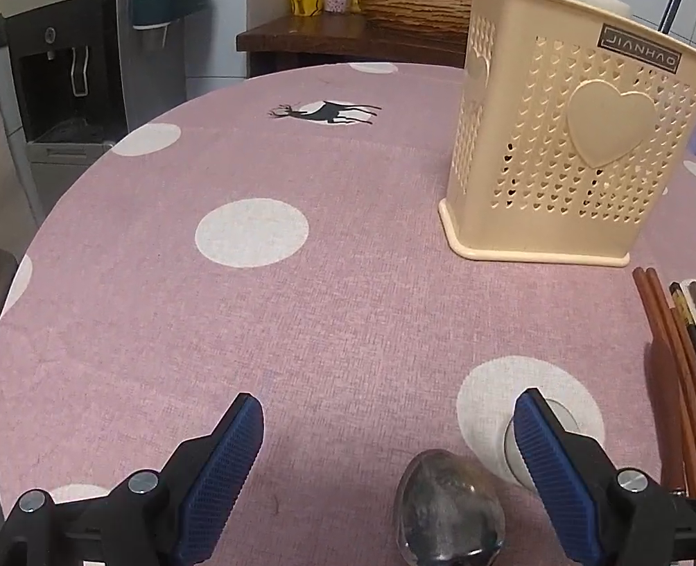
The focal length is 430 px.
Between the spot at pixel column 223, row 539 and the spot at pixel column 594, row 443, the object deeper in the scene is the spot at pixel column 223, row 539.
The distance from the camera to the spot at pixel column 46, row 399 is 158 mm.
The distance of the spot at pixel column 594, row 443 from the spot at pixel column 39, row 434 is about 209 mm.
